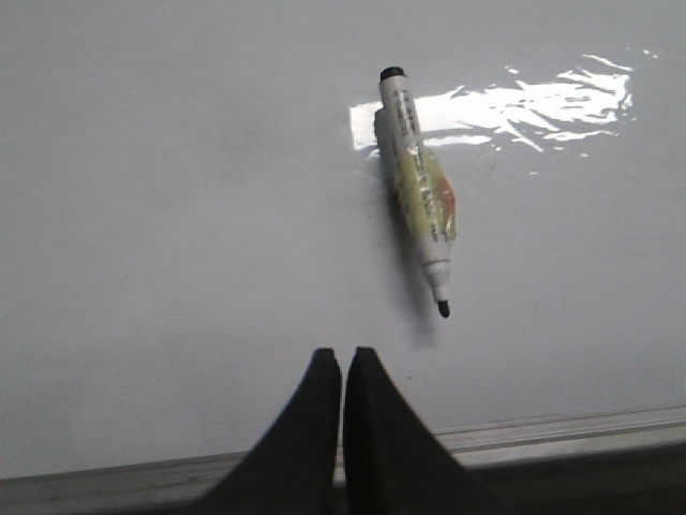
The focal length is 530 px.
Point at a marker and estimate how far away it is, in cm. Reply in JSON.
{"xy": [420, 181], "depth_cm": 25.1}
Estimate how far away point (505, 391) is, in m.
0.252
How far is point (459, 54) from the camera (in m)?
0.301
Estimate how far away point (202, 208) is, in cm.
27.1
